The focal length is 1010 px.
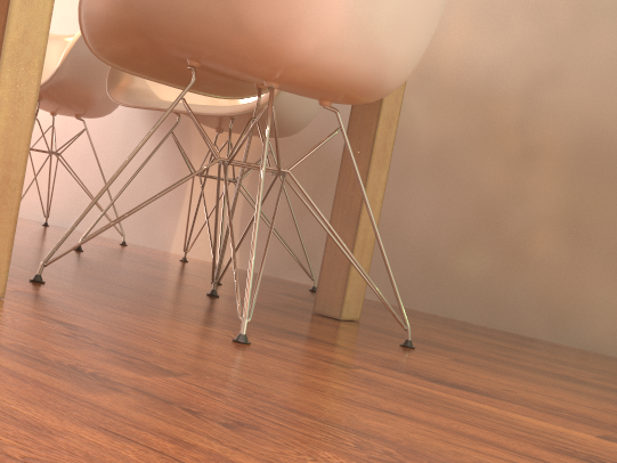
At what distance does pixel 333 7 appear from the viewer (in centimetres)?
156

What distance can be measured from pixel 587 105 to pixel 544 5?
1.02ft

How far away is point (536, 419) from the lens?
130 cm

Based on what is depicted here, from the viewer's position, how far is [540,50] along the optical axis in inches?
110

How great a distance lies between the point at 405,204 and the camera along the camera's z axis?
2.98 m

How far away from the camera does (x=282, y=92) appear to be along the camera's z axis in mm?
2509

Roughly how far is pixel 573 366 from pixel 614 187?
691 millimetres

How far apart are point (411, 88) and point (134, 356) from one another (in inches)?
78.7

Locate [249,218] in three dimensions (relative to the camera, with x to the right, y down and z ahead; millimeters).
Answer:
(-197, -43, 3322)

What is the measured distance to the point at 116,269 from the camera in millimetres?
2348

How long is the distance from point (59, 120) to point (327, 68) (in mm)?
2544

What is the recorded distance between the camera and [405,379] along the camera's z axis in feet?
4.68

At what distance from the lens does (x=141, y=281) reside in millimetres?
2172

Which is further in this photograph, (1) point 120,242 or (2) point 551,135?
(1) point 120,242

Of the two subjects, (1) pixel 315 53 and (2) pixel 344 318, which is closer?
(1) pixel 315 53

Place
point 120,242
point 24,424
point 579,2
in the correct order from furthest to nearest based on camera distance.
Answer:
point 120,242 → point 579,2 → point 24,424

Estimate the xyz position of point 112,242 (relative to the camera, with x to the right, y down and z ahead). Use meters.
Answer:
(-0.68, 0.04, 3.47)

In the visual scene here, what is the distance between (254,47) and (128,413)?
2.84 feet

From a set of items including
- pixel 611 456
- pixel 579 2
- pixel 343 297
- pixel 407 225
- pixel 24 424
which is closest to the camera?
pixel 24 424

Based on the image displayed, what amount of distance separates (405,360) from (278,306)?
601 mm

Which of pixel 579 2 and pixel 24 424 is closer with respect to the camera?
pixel 24 424

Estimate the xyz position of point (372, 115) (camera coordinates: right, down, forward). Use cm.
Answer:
(13, -24, 215)

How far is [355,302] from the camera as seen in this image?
2176 millimetres
